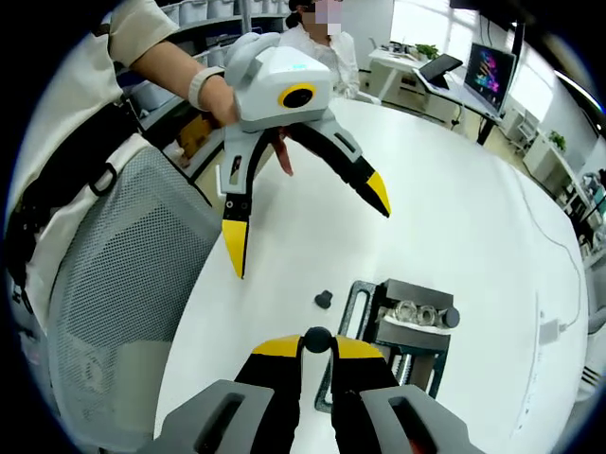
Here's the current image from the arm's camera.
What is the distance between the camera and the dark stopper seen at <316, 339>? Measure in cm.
Its depth is about 11.7cm.
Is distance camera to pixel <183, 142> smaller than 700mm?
nope
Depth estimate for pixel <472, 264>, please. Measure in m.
Roughly 0.227m from the viewpoint.
